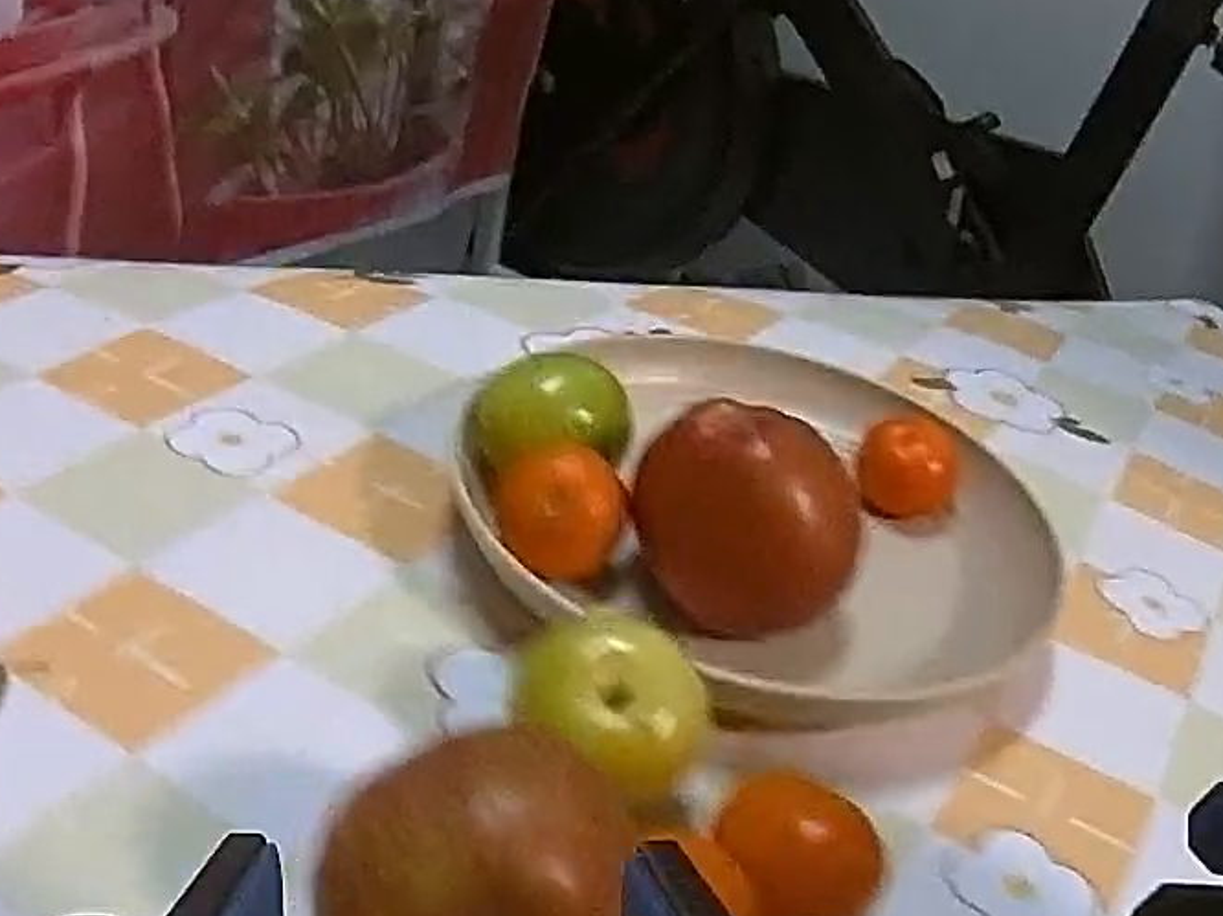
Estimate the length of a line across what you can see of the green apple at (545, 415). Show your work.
Physical size ≈ 5.0 cm
Opposite edges: (465, 431), (628, 400)
Size in pixels = √((628 - 465)² + (431 - 400)²) = 166 px
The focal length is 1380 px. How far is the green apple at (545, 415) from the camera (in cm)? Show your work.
Distance = focal length × physical size / size in pixels = 1380 × 5.0 / 166 = 41.6 cm
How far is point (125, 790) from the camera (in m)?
0.32
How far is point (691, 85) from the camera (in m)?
1.41
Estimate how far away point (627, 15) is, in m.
1.40
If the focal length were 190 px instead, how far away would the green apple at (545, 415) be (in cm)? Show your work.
Distance = focal length × physical size / size in pixels = 190 × 5.0 / 166 = 5.7 cm
